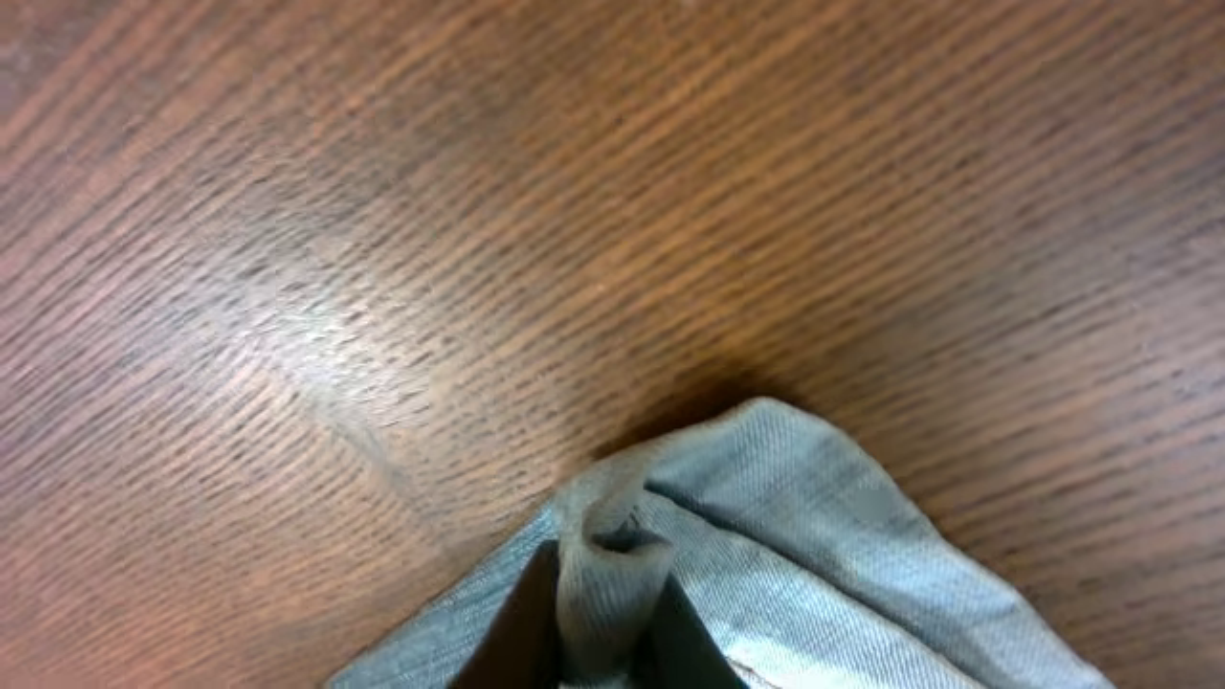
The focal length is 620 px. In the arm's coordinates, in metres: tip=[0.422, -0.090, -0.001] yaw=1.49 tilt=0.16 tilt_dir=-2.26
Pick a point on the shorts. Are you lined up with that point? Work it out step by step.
Shorts: pixel (768, 517)
Where the gripper would land: (613, 531)
Gap right in the picture ≈ 0.023 m
Gap up in the picture ≈ 0.008 m
Picture right, in the arm's axes = (cos(yaw), sin(yaw)) = (cos(1.49), sin(1.49)) = (0.081, 0.997)
Picture up, in the arm's axes = (-sin(yaw), cos(yaw)) = (-0.997, 0.081)
Move = gap right × picture right + gap up × picture up = 0.023 × (0.081, 0.997) + 0.008 × (-0.997, 0.081) = (-0.006, 0.024) m
New position = tip + move = (0.422, -0.090) + (-0.006, 0.024) = (0.416, -0.066) m
Distance to move = √((-0.006)² + 0.024²) = 0.025 m
Lined up (within 0.02 m)? 0.025 ≥ 0.02, so no
